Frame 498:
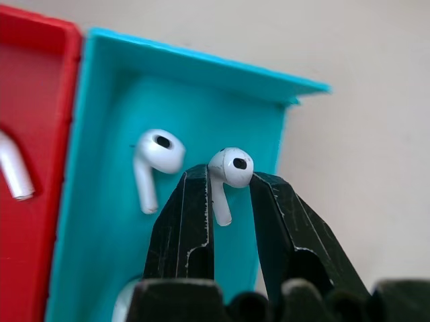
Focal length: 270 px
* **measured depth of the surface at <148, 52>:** 7.1 centimetres
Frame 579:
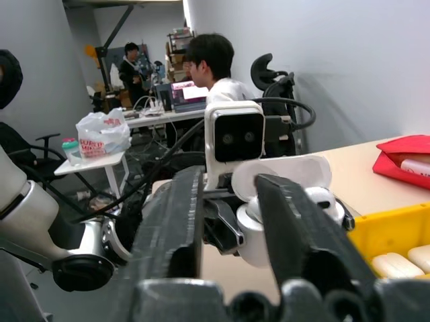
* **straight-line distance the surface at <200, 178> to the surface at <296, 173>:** 12.4 centimetres
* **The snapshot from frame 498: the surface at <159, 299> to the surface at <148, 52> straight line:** 6.0 centimetres
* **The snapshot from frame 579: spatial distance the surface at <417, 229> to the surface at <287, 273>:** 38.6 centimetres
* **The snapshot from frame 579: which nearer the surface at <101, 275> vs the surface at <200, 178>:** the surface at <200, 178>
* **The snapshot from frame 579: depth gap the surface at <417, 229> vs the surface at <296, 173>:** 16.2 centimetres
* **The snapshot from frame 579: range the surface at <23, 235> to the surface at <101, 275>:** 9.1 centimetres
